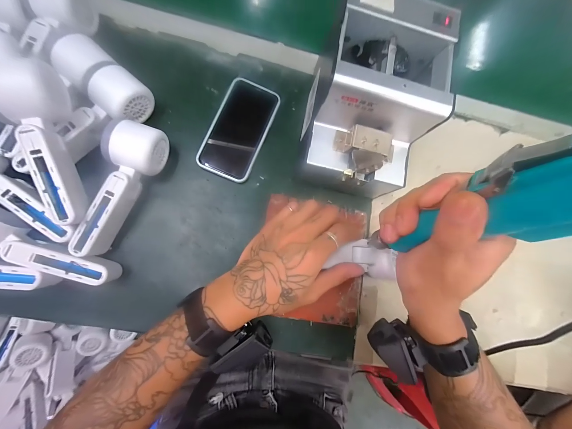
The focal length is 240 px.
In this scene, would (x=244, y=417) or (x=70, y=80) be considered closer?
(x=70, y=80)

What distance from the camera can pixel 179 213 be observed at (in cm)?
31.7

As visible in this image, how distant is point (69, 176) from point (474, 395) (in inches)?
17.98

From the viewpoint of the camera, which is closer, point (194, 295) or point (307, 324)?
point (194, 295)

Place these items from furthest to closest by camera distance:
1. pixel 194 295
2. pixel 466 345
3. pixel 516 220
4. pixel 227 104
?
1. pixel 227 104
2. pixel 194 295
3. pixel 466 345
4. pixel 516 220

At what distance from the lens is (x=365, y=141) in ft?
0.87

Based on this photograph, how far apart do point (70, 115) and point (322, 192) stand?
0.32 m

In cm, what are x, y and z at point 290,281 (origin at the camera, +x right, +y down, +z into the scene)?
(0.5, 6.5, 23.5)

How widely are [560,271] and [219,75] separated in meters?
0.64

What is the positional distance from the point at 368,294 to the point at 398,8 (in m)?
0.33

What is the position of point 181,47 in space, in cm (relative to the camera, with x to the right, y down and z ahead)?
(-15.3, -24.4, 35.4)

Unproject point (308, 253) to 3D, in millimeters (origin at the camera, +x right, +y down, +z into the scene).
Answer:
(22, 38, 234)

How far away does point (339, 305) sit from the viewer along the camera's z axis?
0.969 ft

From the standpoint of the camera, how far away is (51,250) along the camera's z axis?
0.26 metres

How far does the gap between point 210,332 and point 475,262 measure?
0.23 metres

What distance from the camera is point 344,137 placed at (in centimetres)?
28.2

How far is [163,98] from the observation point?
13.60 inches

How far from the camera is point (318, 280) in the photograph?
0.850 feet

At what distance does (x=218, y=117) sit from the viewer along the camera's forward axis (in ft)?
1.12

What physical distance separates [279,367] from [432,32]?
503 millimetres

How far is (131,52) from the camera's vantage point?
34.4 cm

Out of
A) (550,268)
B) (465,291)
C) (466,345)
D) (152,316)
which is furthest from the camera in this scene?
(550,268)

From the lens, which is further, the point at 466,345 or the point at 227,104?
the point at 227,104
